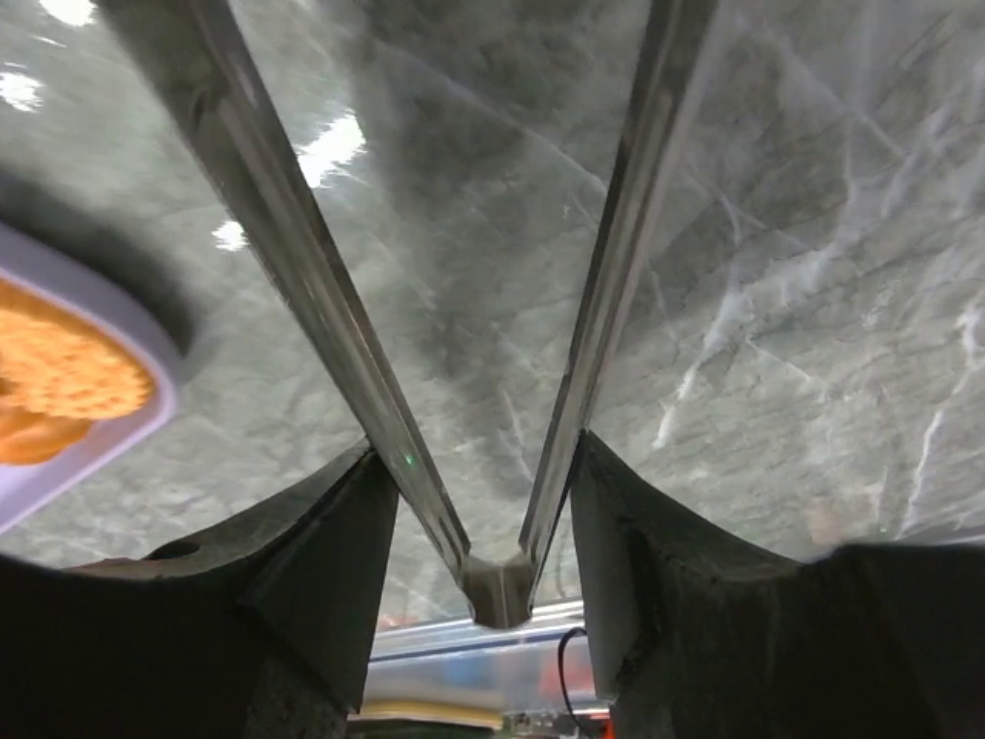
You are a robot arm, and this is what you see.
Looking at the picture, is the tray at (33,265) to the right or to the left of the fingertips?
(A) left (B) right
(A) left
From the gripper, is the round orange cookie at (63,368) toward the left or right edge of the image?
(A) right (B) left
(B) left
